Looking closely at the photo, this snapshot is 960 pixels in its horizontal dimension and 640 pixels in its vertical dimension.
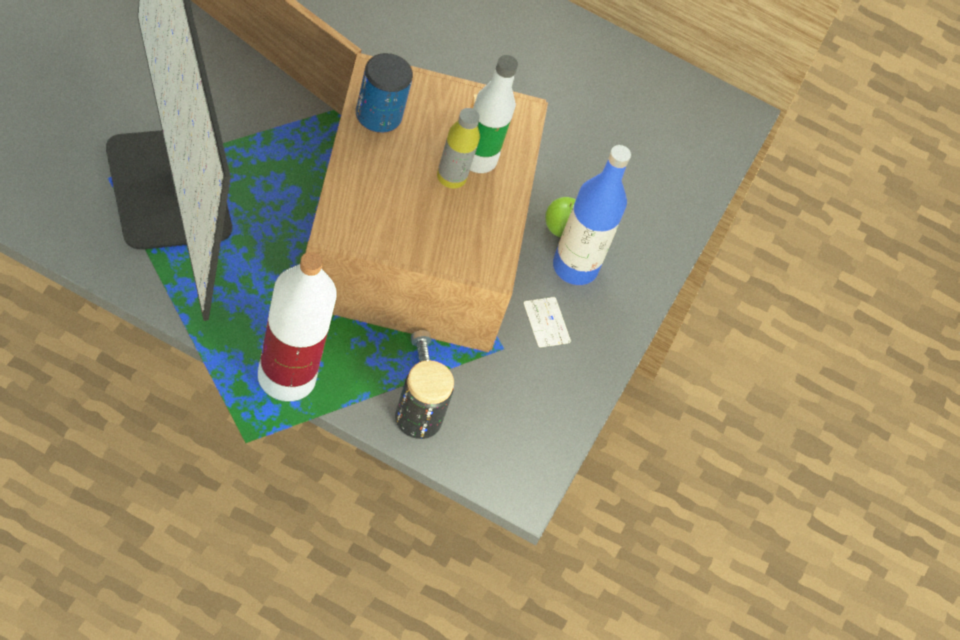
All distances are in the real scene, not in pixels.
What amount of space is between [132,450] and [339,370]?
3.325ft

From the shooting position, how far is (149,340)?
4.272 meters

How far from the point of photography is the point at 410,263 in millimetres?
3178

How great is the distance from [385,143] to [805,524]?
1.482m

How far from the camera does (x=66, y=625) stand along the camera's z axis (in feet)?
12.841

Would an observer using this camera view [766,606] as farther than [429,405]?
Yes

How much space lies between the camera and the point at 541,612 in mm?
4110

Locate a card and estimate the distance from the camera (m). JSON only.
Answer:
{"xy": [547, 322], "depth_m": 3.365}

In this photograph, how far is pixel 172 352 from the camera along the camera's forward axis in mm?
4267

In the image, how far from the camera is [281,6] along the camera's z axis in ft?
11.227

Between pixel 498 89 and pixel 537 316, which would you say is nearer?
pixel 498 89

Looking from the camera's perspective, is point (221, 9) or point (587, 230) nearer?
point (587, 230)

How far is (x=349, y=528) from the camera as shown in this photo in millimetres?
4130

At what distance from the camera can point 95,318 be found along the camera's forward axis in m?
4.276

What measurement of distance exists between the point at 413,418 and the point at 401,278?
8.30 inches

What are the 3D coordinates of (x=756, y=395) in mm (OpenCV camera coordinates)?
(579, 158, 4477)

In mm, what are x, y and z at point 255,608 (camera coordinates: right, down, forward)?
(-420, 540, 4003)

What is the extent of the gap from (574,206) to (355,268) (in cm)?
36.5
